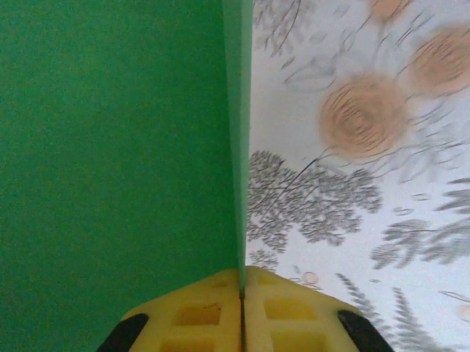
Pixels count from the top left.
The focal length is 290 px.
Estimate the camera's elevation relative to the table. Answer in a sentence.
It's 0.16 m up.
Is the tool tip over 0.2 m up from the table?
No
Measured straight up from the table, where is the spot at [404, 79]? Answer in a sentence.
Its height is 0.00 m.
